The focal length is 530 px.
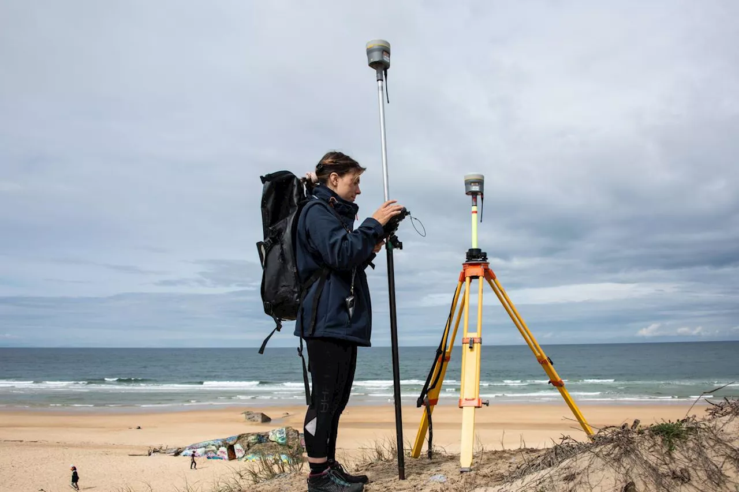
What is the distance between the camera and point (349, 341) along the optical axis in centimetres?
253

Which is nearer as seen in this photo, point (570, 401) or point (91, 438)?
point (570, 401)

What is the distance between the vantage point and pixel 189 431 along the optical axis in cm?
1405

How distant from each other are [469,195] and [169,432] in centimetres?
1300

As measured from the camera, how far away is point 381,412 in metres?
17.3

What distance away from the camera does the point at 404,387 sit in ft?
83.5

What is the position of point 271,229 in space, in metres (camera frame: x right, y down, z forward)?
(-0.50, -0.09, 2.72)

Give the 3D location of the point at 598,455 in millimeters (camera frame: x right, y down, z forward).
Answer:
(991, 908, 2309)

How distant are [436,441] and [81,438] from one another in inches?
347

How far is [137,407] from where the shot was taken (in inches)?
786

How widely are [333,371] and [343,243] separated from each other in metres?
0.61

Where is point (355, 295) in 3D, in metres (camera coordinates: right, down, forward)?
(-0.07, 0.24, 2.57)

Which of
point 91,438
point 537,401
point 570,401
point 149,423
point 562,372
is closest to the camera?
point 570,401

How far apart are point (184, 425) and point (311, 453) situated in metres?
14.2

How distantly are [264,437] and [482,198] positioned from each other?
22.3 ft

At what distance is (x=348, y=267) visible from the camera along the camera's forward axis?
248cm

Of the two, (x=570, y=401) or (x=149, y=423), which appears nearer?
(x=570, y=401)

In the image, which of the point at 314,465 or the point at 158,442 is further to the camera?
the point at 158,442

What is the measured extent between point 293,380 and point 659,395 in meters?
20.4

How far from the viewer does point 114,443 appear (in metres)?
12.4

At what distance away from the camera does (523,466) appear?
8.80 feet

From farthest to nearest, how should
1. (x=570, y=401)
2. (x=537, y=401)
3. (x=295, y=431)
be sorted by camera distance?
(x=537, y=401)
(x=295, y=431)
(x=570, y=401)

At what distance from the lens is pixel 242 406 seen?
20.0 metres
